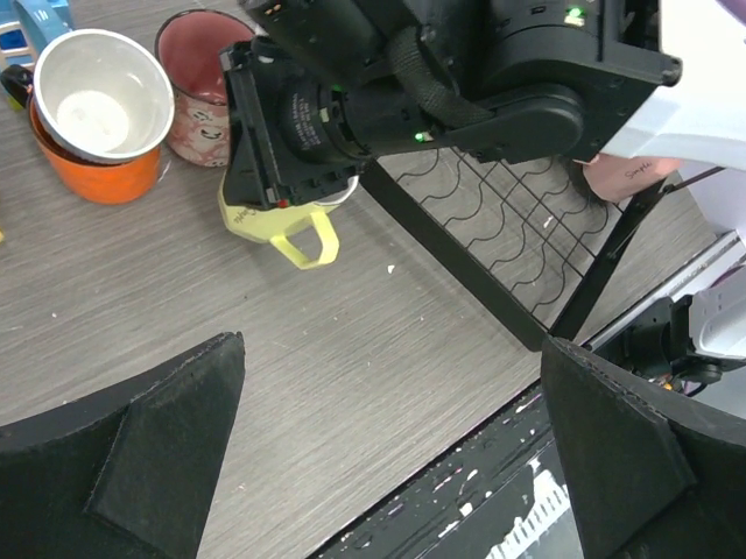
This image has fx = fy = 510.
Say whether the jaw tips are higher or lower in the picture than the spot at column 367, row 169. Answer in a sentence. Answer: In the picture, the jaw tips appear lower than the spot at column 367, row 169.
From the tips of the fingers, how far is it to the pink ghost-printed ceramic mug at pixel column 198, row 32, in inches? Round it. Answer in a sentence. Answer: Measured from the fingertips, the pink ghost-printed ceramic mug at pixel column 198, row 32 is 14 in away.
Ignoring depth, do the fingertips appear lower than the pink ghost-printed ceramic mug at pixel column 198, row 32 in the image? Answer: Yes.
